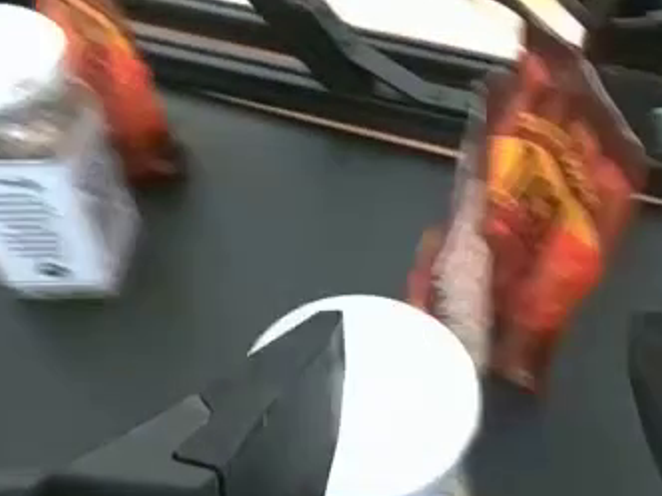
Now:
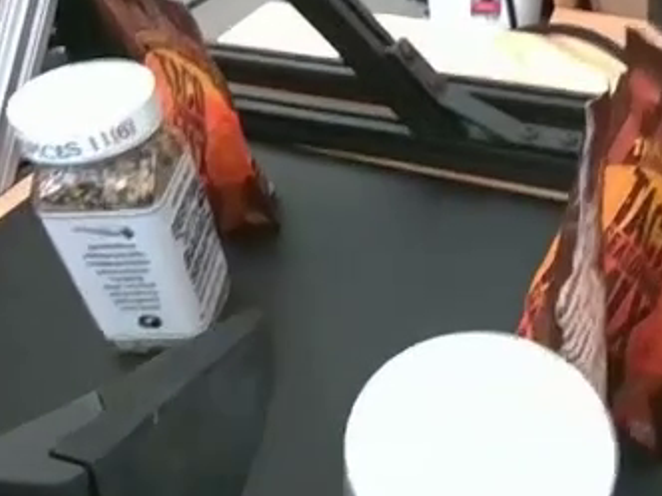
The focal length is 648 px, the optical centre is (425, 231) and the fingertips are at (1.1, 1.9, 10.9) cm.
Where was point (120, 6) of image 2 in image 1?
out of view
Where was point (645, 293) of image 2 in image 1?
[525, 256]
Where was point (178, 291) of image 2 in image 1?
[82, 241]
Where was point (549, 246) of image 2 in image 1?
[445, 207]
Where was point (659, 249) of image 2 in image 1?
[537, 217]
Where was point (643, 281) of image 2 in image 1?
[523, 245]
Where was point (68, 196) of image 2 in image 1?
out of view
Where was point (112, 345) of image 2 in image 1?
[10, 291]
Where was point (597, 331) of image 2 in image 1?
[481, 290]
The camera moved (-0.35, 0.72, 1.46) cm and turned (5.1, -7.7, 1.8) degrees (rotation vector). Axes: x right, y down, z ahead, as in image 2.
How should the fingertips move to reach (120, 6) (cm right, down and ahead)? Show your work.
In image 1: out of view, so can't triangulate
Depth by eye ~ 25.6 cm
Right of the camera = (x - centre x) * depth / focal length = (120 - 425) * 25.6 / 648 = -12.0 cm
Down from the camera = (y - centre y) * depth / focal length = (6 - 231) * 25.6 / 648 = -8.9 cm
Offset = (right, down, depth) - fingertips = (-12.0, -8.9, 25.6) - (1.1, 1.9, 10.9) = (-13.1, -10.8, 14.7) cm
Would closing now pinch that exact spot? no
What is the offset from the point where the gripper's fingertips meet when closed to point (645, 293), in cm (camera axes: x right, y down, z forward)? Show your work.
In image 1: (525, 256)
Lens distortion: small
Corrected for the turn = (525, 256) rotated by (-5.1, 7.7, -1.8) degrees = (619, 311)
Disparity in x = 619 - 645 = -26 px
Pixels from centre = 619 - 425 = 194 px
Depth = (focal length * move right - pixels from centre * move ahead) / disparity = (648 * (-0.35) - 194 * 1.46) / (-26) = (-226.8 - 283.24) / (-26) = -510.04 / (-26) = 19.6 cm
Right of the camera = (x - centre x) * depth / focal length = (645 - 425) * 19.6 / 648 = 6.7 cm
Down from the camera = (y - centre y) * depth / focal length = (293 - 231) * 19.6 / 648 = 1.9 cm
Offset = (right, down, depth) - fingertips = (6.7, 1.9, 19.6) - (1.1, 1.9, 10.9) = (5.6, 0.0, 8.7) cm
Would closing now pinch that exact spot? no
